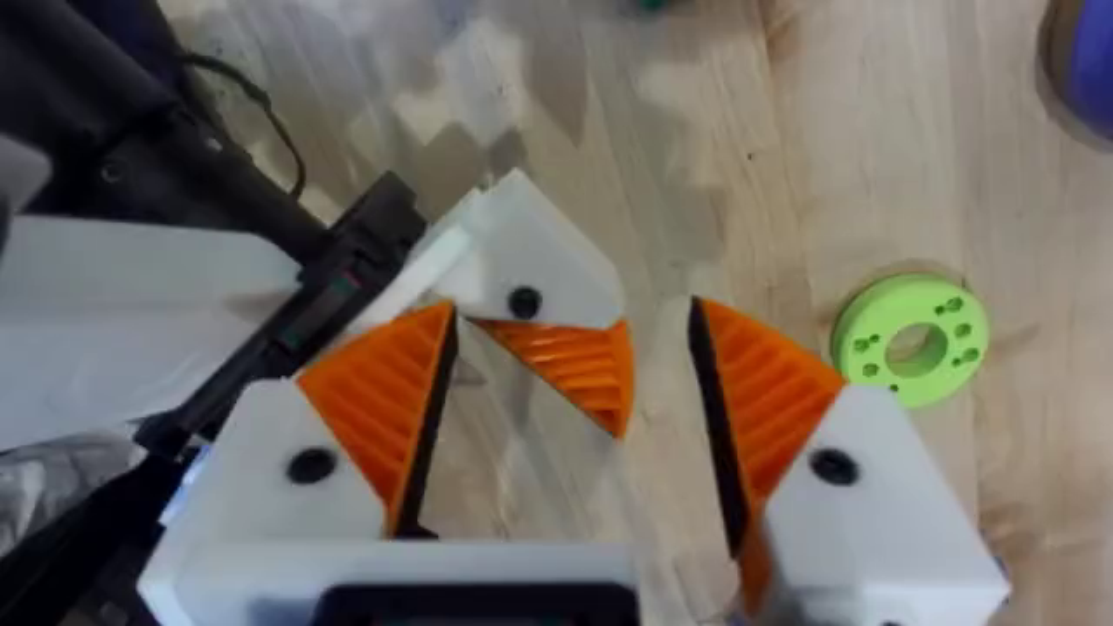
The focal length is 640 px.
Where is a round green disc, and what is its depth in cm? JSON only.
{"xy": [913, 305], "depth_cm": 37.3}
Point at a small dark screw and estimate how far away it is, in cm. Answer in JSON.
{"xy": [310, 466], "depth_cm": 14.1}
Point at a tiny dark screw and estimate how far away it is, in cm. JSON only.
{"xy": [524, 303], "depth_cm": 19.5}
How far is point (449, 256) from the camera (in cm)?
17.4
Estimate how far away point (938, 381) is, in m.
0.39
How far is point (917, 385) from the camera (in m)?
0.40
